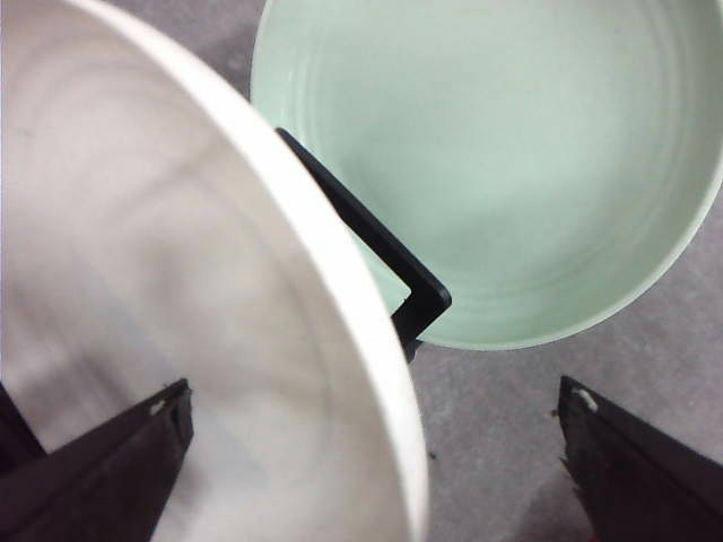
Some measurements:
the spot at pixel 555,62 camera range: 20.6 centimetres
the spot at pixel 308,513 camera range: 13.6 centimetres
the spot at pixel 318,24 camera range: 23.9 centimetres
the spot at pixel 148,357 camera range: 16.3 centimetres
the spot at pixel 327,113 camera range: 25.8 centimetres
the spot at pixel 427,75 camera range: 23.4 centimetres
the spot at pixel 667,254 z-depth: 19.1 centimetres
